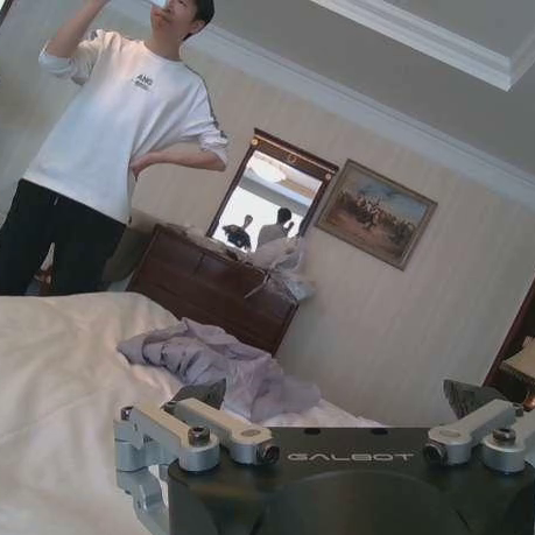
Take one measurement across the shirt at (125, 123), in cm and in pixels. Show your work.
Actual size ≈ 58.7 cm
Endpoints: (89, 206), (157, 55)
Apparent size = √((157 - 89)² + (206 - 55)²) = 166 px
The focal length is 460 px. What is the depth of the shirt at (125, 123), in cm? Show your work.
Depth = focal length × actual size / apparent size = 460 × 58.7 / 166 = 162.7 cm
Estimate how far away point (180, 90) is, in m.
1.634
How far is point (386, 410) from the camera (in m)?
3.605
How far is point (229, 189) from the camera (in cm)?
365.9
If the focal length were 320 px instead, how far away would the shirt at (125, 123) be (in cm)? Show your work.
Depth = focal length × actual size / apparent size = 320 × 58.7 / 166 = 113.2 cm
